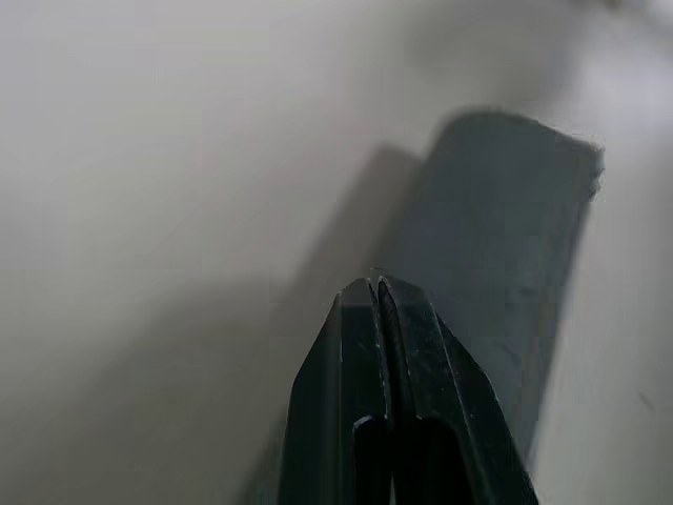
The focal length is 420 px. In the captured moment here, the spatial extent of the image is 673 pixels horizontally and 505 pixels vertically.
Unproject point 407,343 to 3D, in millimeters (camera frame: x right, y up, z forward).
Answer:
(11, -14, 67)

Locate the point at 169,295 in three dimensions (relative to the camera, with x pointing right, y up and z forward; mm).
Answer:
(-49, -12, 121)

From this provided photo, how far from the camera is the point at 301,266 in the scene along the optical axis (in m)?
0.137

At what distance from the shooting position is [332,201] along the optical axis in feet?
0.491

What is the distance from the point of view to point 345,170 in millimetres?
156

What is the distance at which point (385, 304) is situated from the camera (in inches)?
3.07

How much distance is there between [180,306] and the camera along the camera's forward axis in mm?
121

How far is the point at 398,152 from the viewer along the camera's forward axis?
0.166m

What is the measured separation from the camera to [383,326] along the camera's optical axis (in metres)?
0.074

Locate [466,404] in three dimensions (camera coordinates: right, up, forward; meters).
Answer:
(0.019, -0.022, 0.060)

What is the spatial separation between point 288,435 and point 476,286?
0.067 meters

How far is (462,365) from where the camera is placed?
0.215 feet

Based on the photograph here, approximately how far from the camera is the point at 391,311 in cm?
7.5

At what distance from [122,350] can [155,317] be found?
12 millimetres

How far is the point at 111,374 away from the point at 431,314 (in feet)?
0.286
